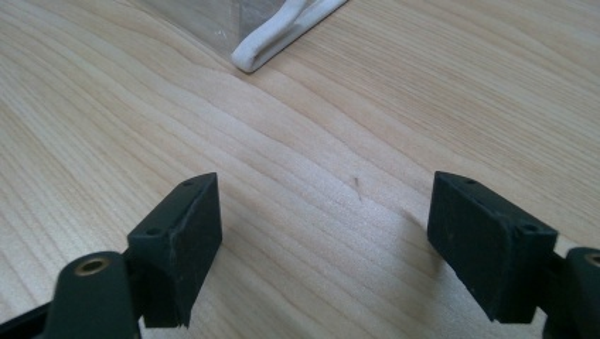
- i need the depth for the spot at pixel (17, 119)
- 12.6 cm
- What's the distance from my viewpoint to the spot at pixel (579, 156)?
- 12.2 cm
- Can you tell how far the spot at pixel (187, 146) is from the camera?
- 12.1 cm
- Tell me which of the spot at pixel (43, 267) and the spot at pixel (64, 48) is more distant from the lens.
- the spot at pixel (64, 48)
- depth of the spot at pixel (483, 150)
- 12.3 cm
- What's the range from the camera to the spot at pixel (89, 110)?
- 12.9 cm
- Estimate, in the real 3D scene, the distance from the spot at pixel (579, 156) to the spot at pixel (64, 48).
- 23.4 cm
